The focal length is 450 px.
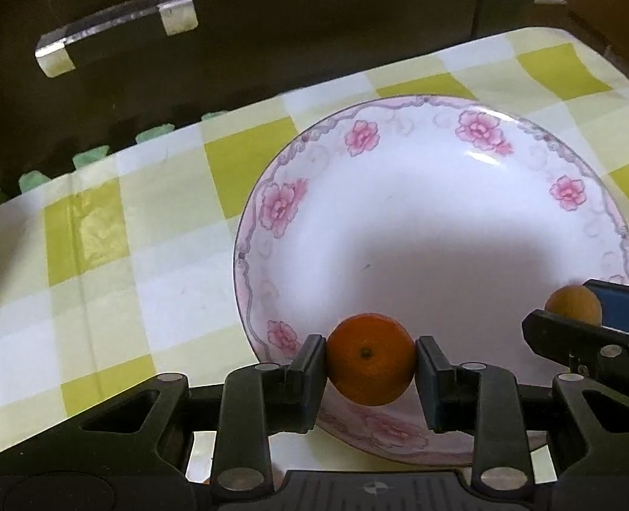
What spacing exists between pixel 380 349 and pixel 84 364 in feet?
0.497

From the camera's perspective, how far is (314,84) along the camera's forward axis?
0.899ft

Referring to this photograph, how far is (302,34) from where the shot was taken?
0.245 metres

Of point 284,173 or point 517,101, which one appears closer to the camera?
point 284,173

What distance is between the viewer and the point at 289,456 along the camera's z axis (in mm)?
176

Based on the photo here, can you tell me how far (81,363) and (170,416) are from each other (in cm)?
14.8

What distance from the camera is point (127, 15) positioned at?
188mm

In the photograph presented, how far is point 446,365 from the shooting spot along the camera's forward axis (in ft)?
0.381

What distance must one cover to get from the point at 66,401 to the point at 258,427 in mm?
162

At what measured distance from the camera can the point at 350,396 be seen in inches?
5.72

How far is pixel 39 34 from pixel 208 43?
0.331 feet

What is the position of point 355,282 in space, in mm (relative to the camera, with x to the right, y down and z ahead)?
(19, 12, 205)

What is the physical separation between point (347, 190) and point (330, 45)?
0.340 ft

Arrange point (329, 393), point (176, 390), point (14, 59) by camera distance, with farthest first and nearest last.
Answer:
point (14, 59), point (329, 393), point (176, 390)

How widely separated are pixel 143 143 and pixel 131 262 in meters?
0.083

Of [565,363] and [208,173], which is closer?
[565,363]

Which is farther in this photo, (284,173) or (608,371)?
(284,173)

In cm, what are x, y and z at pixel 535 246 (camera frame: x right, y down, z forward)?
(11.0, -0.4, 20.3)

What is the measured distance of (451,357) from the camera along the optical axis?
185 mm

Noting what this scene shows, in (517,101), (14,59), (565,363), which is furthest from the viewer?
(517,101)

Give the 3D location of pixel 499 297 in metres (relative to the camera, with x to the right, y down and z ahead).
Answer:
(0.086, 0.020, 0.195)

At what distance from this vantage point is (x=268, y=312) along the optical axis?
181 mm

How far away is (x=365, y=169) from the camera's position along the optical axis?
227mm
